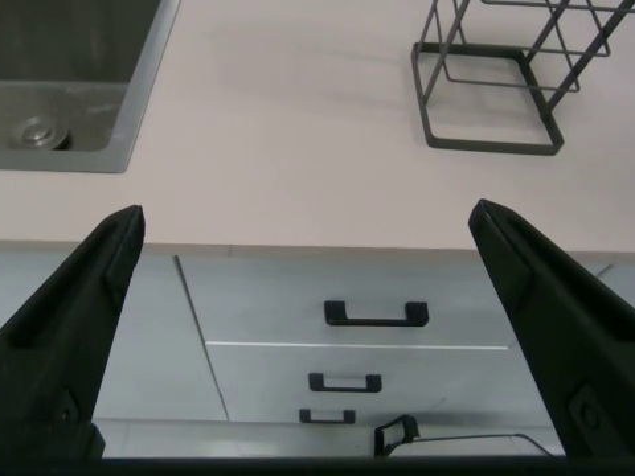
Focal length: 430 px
(1) distance camera the spot at x=163, y=195
(in mm) Digits only.
Solution: 347
(2) Could you estimate how far the spot at x=447, y=181 is from the camera in mm? Digits only.
Solution: 383
(3) What is the direct line distance between the spot at x=581, y=377 and the spot at x=163, y=195 in mm? Digits only.
Solution: 321
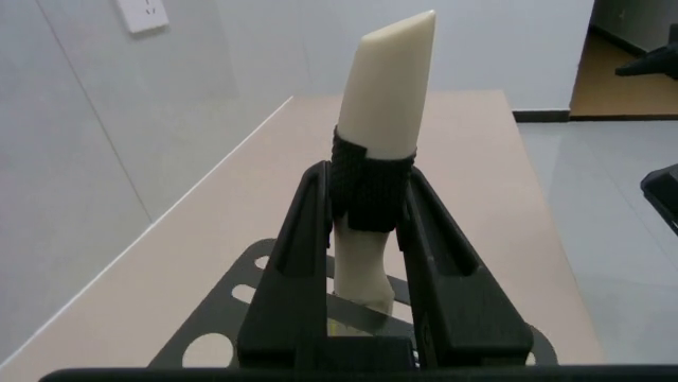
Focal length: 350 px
(4) distance camera the spot at x=388, y=159
(in mm) Digits only.
Solution: 94
(5) Could you estimate how far the spot at x=449, y=79 is from the camera in mm? Digits only.
Solution: 2132
(6) What is the direct line distance between the spot at x=388, y=159 and the spot at x=458, y=48 in mm? Digits only.
Solution: 2222
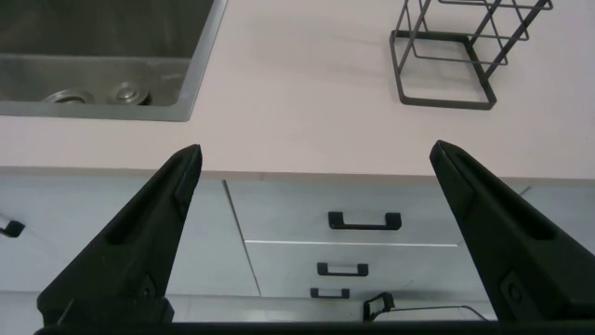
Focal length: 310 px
(7) distance camera the spot at x=590, y=69
(in mm) Digits only.
Solution: 468
(8) Could you estimate how far the spot at x=518, y=128 is from the camera in mm? Digits only.
Solution: 378
(9) What is the direct line distance between the spot at x=518, y=128 and the spot at x=451, y=20 in mm? Digits only.
Solution: 287
